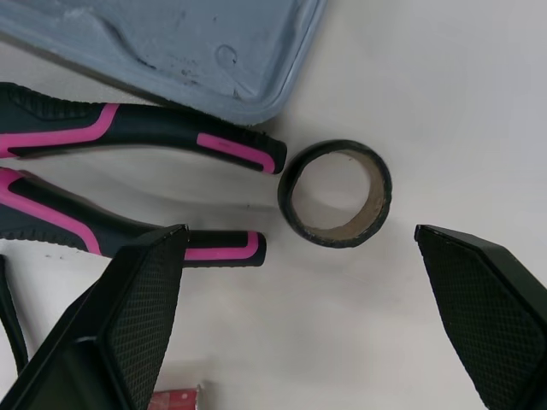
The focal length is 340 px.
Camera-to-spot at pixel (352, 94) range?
5 in
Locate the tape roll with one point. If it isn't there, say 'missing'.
(335, 193)
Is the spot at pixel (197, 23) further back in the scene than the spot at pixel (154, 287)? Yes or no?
yes
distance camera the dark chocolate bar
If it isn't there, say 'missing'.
missing
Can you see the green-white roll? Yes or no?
no
